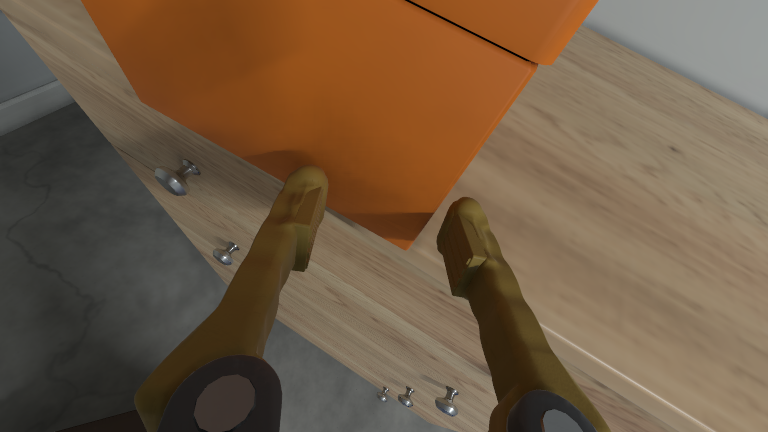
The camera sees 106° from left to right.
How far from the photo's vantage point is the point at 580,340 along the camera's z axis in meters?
0.166

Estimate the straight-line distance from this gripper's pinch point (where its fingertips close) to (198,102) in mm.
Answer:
115

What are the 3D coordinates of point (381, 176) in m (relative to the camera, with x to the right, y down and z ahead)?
(-0.001, -0.018, 0.129)

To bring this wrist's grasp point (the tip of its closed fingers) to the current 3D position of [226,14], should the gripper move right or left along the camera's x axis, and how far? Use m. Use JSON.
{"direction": "left", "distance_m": 0.056}

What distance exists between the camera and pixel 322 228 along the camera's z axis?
24.8cm

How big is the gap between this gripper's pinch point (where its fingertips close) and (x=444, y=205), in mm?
70

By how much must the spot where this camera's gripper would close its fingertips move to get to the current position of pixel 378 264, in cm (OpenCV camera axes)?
(-0.5, 4.3, 10.8)

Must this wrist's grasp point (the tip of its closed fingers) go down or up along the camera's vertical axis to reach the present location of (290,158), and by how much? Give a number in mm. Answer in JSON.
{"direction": "up", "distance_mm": 28}

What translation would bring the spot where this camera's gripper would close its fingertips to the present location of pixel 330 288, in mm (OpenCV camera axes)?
(-69, 94, 233)

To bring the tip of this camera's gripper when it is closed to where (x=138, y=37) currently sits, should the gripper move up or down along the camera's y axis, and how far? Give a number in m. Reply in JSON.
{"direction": "up", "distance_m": 0.080}

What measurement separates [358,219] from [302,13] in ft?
0.332

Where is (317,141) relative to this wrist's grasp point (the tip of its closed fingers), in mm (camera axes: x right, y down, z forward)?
(-31, -31, -4)

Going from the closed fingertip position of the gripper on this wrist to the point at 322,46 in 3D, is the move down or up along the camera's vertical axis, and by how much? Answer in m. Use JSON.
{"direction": "up", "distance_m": 0.053}

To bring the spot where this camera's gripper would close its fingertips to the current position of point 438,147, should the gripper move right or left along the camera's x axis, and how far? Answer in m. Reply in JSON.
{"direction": "right", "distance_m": 0.019}

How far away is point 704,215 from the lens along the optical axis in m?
0.249

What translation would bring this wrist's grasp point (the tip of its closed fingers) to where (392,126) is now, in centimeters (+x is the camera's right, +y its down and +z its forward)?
(0.2, -3.0, -3.0)

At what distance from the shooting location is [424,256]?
0.174 m

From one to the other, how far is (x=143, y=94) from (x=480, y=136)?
7.76 inches

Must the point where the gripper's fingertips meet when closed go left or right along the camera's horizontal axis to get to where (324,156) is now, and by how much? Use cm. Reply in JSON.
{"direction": "left", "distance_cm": 2.9}

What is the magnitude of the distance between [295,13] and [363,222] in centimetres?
10.3
